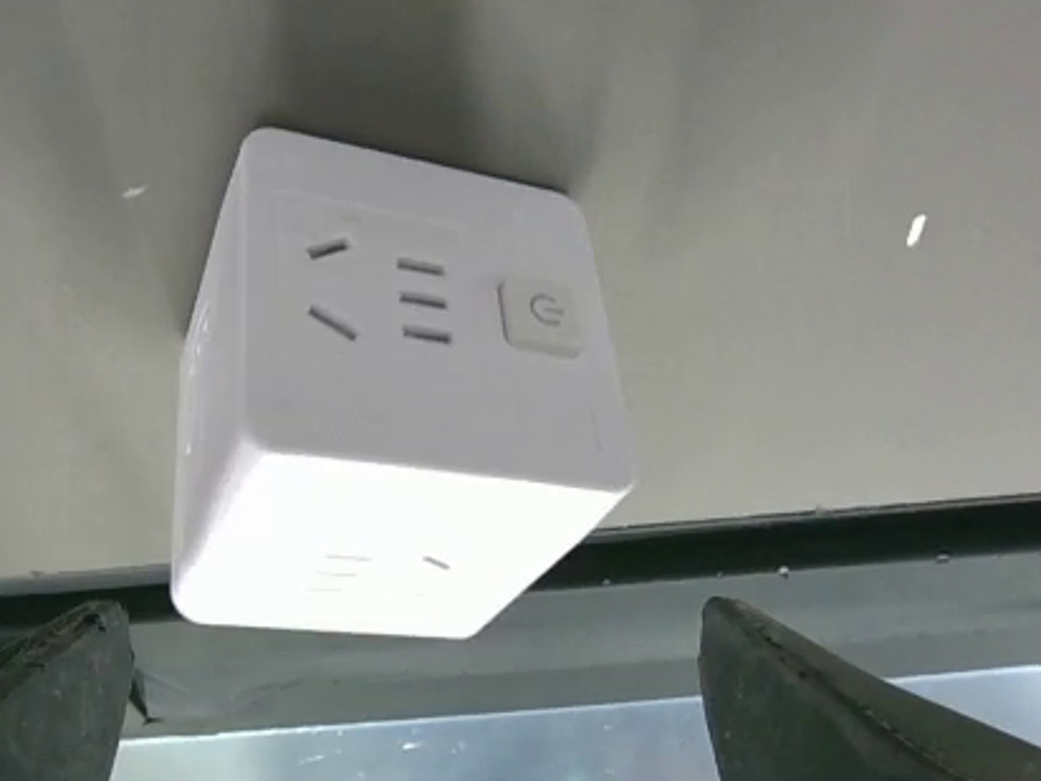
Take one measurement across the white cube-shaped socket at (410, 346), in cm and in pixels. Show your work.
Real size ≈ 8.3 cm
Opposite edges: (393, 636), (422, 162)
Size in pixels = √((422 - 393)² + (636 - 162)²) = 475 px
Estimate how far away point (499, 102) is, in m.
0.151
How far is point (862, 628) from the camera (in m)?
0.369
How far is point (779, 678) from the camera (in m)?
0.115
